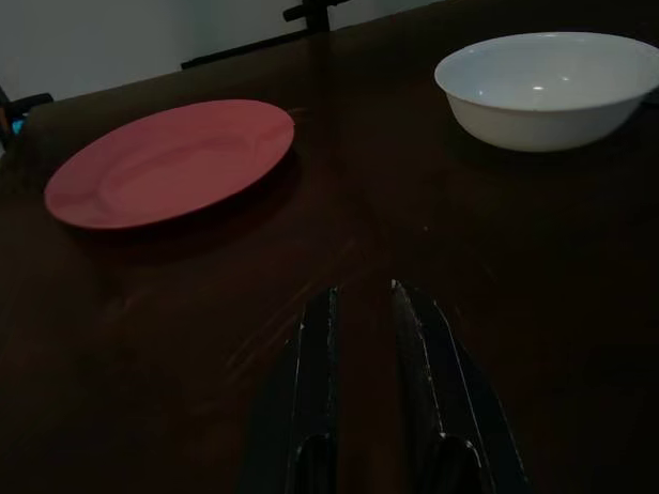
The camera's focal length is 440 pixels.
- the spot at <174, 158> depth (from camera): 37 cm
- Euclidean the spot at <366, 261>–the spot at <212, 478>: 13 cm
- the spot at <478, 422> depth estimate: 7 cm
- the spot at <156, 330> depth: 23 cm
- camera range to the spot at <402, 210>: 28 cm
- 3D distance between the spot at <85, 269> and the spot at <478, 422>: 29 cm
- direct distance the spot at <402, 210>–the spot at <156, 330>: 16 cm
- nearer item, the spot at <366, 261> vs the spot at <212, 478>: the spot at <212, 478>
